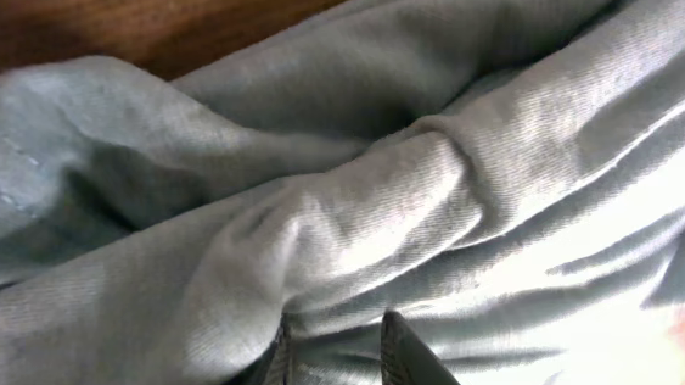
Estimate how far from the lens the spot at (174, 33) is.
76 millimetres

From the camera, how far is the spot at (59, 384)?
84 millimetres

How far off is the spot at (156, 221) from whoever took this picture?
86 millimetres

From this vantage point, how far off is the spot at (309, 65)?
85 millimetres

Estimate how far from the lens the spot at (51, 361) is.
82 millimetres

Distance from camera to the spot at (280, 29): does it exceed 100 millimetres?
No

